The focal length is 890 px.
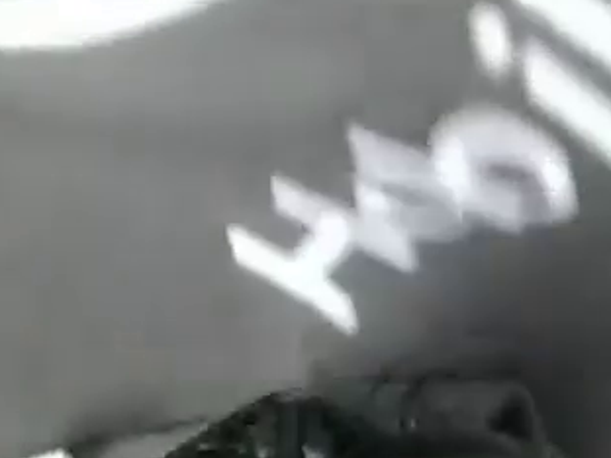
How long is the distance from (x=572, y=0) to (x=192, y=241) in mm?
60

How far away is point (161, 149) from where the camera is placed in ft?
0.39

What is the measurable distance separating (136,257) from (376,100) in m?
0.04

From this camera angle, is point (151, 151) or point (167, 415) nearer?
point (151, 151)

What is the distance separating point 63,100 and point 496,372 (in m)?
0.07

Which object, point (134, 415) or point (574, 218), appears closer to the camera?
point (574, 218)

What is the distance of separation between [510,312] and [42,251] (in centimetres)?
6.9

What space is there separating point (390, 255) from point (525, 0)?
0.123 feet

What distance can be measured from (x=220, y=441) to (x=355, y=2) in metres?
0.06

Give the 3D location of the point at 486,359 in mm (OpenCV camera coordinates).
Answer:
(27, 19, 129)

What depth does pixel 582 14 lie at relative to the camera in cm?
10.3

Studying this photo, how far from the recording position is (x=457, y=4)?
0.10m

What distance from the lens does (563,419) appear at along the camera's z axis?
135 mm

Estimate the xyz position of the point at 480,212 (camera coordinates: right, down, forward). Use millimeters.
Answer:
(23, -2, 116)

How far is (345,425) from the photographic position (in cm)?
12.5

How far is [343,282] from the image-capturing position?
126 millimetres

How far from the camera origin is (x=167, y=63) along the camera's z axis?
0.367 ft

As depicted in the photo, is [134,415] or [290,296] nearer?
[290,296]

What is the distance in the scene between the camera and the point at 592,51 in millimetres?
105

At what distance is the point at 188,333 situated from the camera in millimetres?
138

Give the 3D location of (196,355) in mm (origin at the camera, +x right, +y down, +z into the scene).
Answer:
(-17, 20, 140)
